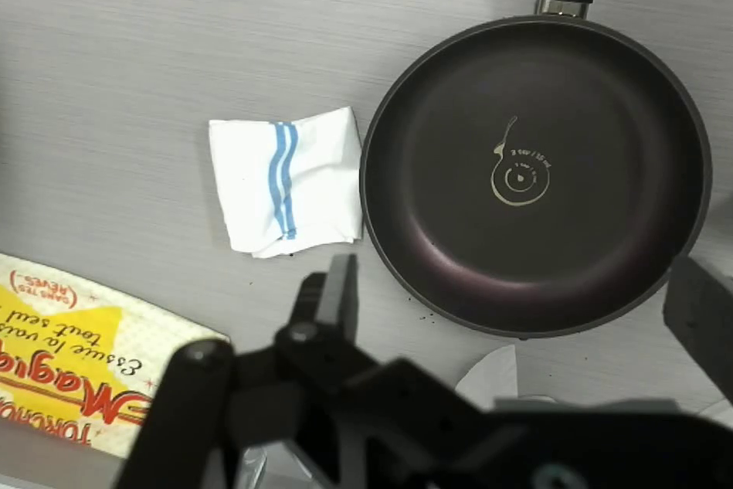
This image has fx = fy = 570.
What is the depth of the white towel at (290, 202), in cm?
64.5
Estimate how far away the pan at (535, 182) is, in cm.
53.3
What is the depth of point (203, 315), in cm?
73.5
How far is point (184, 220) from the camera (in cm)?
68.7
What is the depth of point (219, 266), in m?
0.70
